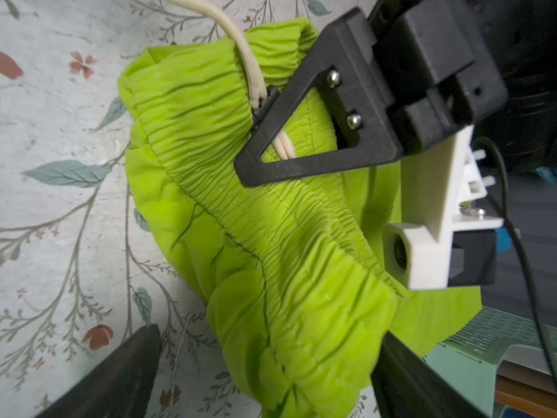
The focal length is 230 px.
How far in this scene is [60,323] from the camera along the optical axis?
0.356 feet

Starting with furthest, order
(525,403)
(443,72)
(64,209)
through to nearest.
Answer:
(525,403) → (64,209) → (443,72)

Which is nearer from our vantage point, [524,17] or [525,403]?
[524,17]

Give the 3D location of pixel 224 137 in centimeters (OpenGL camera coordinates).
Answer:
(-2.5, 3.1, -10.7)

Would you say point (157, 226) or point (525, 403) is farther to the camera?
point (525, 403)

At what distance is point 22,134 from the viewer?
0.095 m

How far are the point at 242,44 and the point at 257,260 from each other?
9.0 cm

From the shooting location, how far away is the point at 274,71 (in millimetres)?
111

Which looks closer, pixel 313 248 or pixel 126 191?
pixel 313 248

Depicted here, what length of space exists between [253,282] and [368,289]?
52 mm

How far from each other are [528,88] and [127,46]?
8.59 inches

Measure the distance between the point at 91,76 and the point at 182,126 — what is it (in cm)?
5.6

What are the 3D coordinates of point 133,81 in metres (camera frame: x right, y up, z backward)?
(-0.061, 0.050, -0.094)

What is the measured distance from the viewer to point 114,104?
0.375ft

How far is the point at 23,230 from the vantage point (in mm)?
98

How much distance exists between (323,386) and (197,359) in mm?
104

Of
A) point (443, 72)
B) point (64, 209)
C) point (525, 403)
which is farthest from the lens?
point (525, 403)

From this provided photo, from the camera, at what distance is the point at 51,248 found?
10.4cm

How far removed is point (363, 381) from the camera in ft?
0.286

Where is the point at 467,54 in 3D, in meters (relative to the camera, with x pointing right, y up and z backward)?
(0.065, 0.050, -0.084)

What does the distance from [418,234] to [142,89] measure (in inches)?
5.64

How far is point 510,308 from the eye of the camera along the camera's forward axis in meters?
0.450

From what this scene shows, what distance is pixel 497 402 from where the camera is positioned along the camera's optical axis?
293 mm
